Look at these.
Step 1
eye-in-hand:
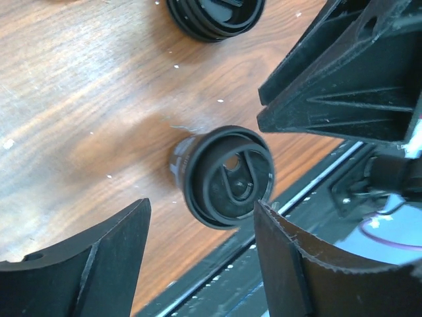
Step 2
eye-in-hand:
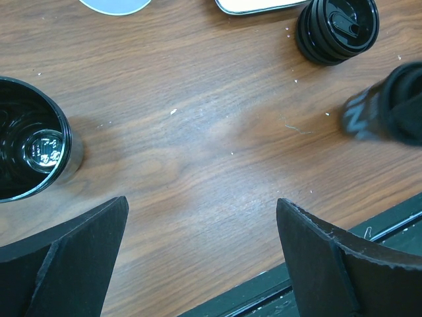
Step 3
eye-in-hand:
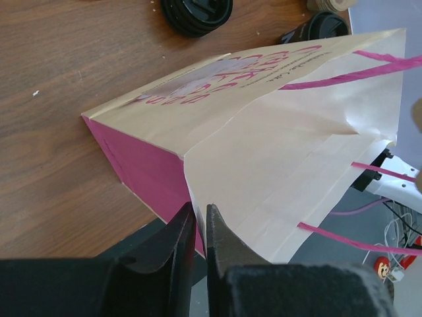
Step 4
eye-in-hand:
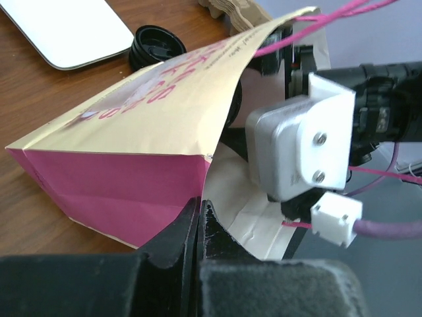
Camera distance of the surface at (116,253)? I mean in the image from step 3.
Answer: 381 millimeters.
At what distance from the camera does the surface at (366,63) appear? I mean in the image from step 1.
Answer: 119 millimeters.
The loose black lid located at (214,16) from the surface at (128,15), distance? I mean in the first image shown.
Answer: 90 millimeters.
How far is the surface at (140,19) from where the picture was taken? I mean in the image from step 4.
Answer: 517 millimeters.
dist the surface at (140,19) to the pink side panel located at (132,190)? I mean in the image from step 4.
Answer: 470 millimeters.
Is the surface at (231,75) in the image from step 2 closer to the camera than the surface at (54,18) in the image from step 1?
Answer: No.
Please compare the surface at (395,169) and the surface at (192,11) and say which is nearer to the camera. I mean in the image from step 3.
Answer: The surface at (192,11).
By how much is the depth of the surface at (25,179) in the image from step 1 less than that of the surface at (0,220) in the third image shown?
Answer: 72 millimeters.
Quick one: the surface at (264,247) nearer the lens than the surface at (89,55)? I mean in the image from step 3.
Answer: Yes.
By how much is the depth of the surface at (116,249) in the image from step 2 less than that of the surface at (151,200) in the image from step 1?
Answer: 159 millimeters.
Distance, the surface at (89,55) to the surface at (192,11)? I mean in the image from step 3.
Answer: 148 millimeters.
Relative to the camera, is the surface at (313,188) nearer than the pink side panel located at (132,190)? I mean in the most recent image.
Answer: Yes.
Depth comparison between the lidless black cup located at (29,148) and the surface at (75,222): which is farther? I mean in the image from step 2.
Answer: The lidless black cup located at (29,148).
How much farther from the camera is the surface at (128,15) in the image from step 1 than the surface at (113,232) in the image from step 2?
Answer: 121 millimeters.
